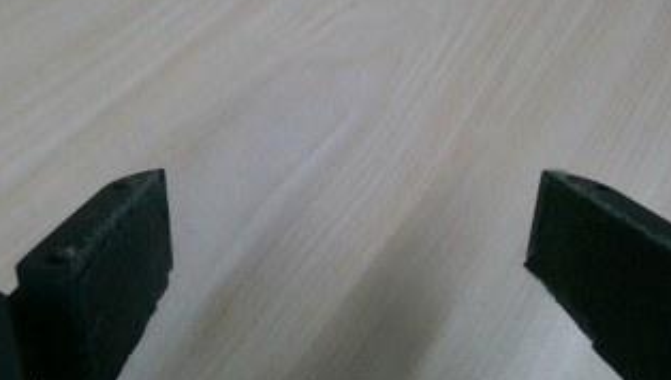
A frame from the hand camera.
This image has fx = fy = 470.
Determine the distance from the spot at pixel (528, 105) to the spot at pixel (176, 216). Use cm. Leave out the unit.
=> 12.0
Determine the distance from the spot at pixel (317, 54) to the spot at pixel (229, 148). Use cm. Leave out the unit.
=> 4.7
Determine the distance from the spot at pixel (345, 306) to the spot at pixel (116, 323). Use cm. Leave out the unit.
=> 6.6
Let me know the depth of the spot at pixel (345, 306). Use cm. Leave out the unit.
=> 12.7
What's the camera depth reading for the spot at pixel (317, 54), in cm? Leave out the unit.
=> 16.0
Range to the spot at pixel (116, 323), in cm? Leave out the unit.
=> 7.4
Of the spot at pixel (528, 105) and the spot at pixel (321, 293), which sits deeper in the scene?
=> spot at pixel (528, 105)
